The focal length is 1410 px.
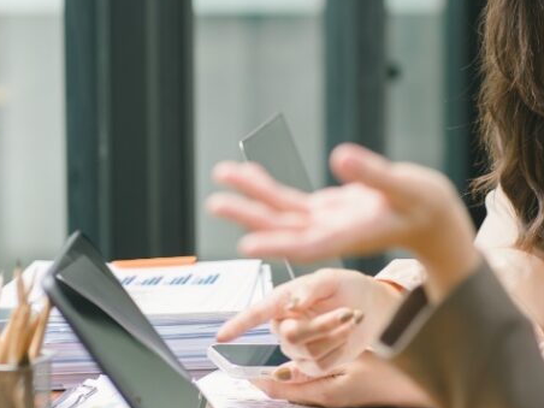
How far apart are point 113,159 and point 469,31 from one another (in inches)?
91.6

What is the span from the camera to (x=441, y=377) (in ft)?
3.18

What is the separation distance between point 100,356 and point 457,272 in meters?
0.31

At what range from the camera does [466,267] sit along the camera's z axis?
0.96 m

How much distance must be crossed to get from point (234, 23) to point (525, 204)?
1935mm

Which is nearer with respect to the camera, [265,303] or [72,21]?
[265,303]

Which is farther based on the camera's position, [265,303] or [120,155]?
[120,155]

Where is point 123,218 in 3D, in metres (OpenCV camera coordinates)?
(-0.28, 0.03, 2.66)

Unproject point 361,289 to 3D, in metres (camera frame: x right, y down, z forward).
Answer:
(0.11, 0.10, 1.66)

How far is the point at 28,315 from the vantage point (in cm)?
123

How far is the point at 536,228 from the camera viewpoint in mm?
1882

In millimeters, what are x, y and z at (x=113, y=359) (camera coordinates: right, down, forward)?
(-127, 125, 1147)

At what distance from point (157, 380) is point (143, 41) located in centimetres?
143

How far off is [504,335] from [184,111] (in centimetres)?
185

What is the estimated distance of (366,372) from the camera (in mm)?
1534

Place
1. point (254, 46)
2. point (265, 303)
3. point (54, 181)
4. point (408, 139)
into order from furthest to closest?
point (408, 139) > point (254, 46) > point (54, 181) > point (265, 303)

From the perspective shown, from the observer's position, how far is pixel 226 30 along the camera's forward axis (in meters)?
3.72

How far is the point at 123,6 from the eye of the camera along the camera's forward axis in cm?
262

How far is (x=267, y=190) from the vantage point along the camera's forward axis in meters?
0.94

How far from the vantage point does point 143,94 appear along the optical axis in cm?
265

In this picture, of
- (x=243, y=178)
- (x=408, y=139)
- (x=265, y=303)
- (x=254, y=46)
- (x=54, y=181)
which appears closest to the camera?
(x=243, y=178)

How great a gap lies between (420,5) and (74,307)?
3.57 meters

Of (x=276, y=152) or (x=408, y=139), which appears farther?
(x=408, y=139)
